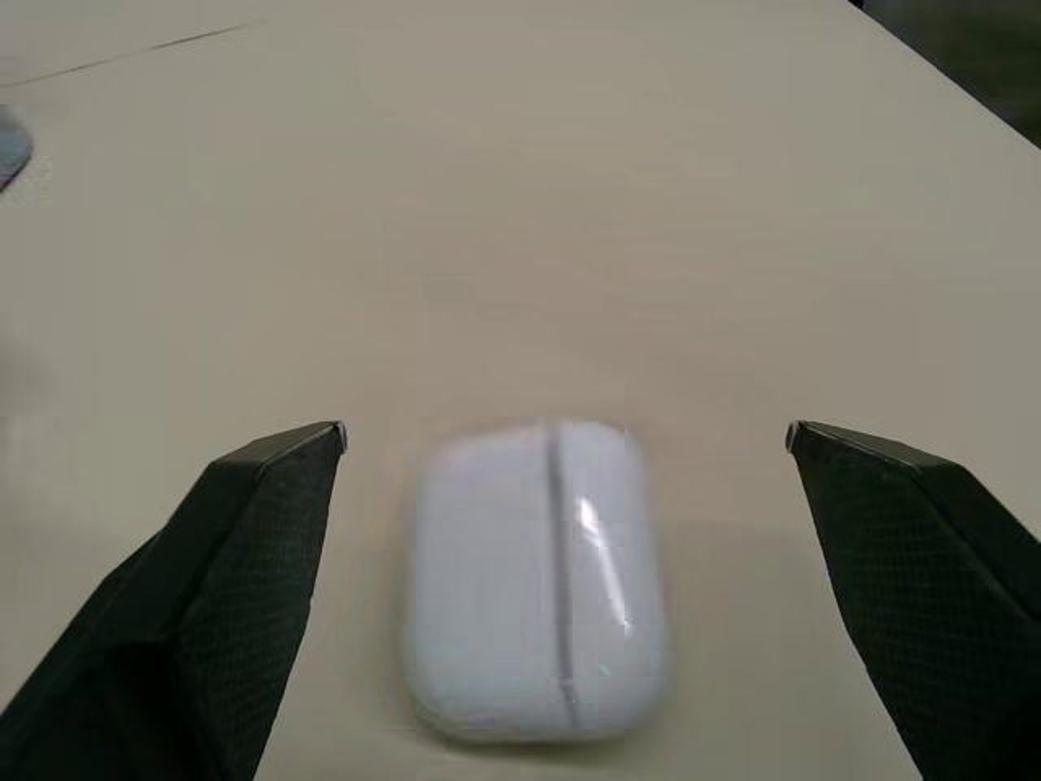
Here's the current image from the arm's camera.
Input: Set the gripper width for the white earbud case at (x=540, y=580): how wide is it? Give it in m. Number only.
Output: 0.040
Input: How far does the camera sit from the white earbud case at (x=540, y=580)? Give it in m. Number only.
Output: 0.098
